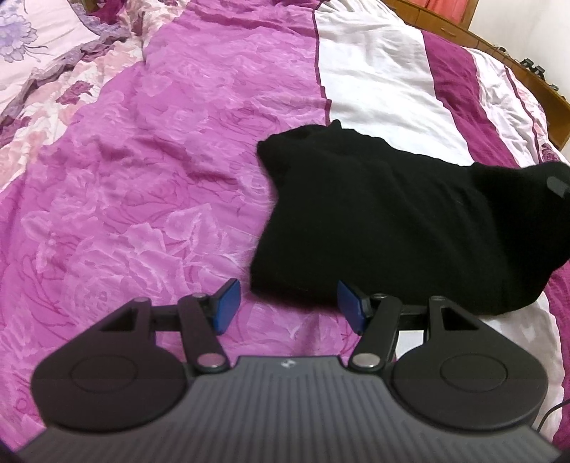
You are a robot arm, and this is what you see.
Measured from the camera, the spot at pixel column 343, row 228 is 202 mm away.
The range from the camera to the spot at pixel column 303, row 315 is 178 mm.
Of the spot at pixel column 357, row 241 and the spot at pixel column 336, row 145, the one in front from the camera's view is the spot at pixel column 357, row 241.
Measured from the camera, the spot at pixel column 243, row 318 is 167 mm away.
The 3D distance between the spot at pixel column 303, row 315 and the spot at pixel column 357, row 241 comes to 69 mm.
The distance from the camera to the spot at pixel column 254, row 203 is 235 mm.
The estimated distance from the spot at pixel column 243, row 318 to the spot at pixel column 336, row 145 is 218 mm.
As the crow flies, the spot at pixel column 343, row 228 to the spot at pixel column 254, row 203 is 83 mm.
